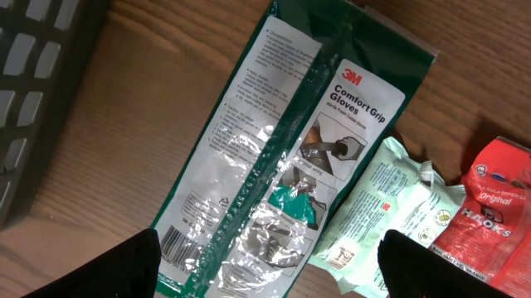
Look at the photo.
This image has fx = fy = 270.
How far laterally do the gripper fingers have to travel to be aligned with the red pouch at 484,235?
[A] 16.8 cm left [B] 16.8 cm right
[B] 16.8 cm right
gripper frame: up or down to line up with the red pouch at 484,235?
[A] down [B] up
[A] down
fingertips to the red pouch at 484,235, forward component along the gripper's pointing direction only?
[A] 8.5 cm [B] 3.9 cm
[A] 8.5 cm
